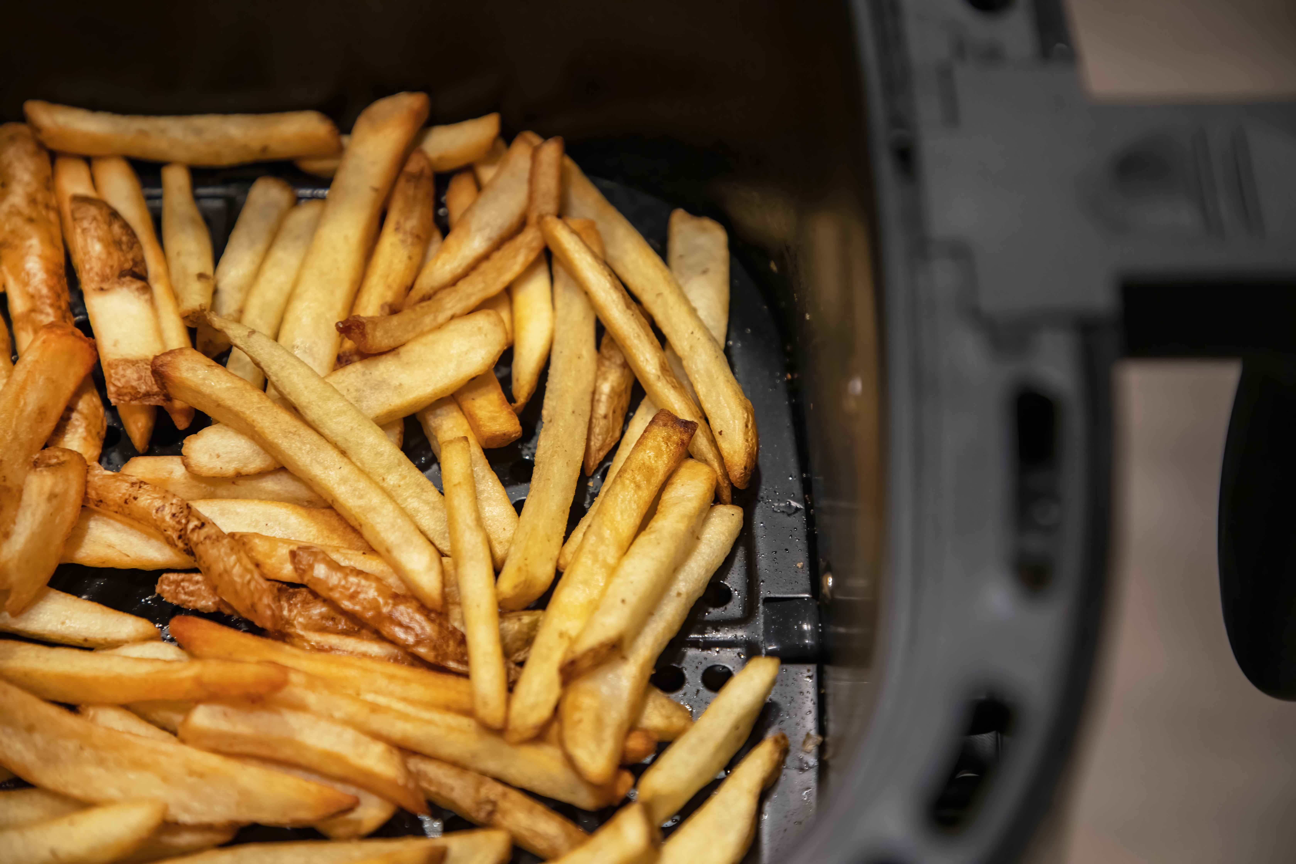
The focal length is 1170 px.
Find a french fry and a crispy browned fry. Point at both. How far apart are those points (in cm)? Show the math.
French fry: pixel (553, 448), depth ≈ 27.0 cm
Crispy browned fry: pixel (594, 569), depth ≈ 24.9 cm
Offset across the image ≈ 2.7 cm
Depth offset = 27.0 - 24.9 = 2.1 cm
Total distance = √(offset across the image² + depth offset²) = √(2.7² + 2.1²) = 3.4 cm
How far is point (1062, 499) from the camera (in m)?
0.192
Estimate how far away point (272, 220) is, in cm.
31.4
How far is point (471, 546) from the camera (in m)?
0.247
